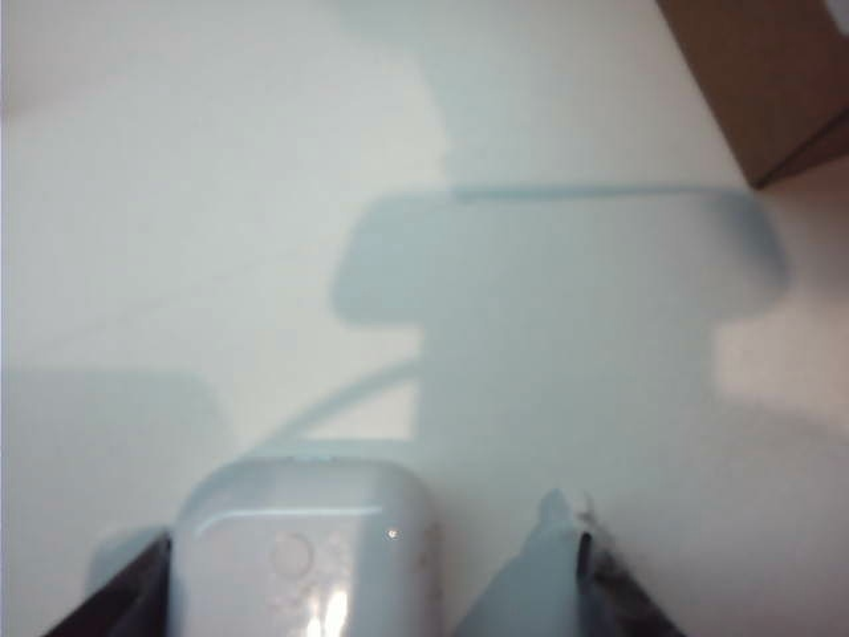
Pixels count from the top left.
The gripper should point straight at the earphone case at pixel column 305, row 552. How far must it move in each in-plane direction in meters?
=> left by 0.009 metres, then up by 0.010 metres
